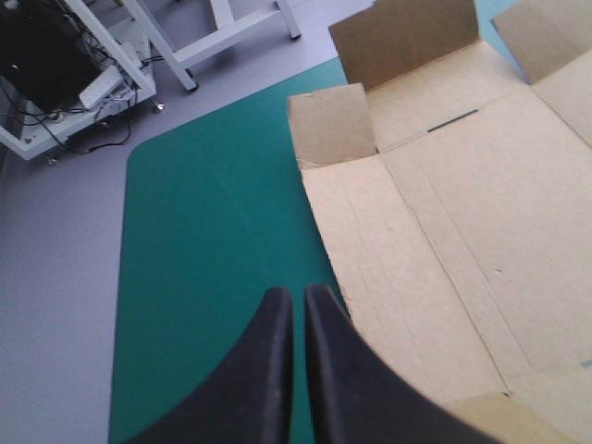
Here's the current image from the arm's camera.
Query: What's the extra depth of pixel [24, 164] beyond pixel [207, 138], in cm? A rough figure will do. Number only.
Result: 180
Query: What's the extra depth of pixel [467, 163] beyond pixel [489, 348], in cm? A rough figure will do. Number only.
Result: 11
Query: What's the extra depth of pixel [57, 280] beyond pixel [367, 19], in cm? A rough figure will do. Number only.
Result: 137
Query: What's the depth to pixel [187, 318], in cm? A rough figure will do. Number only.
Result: 51
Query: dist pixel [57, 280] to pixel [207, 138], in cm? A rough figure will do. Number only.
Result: 152
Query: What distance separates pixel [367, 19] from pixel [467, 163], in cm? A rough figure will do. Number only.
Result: 19
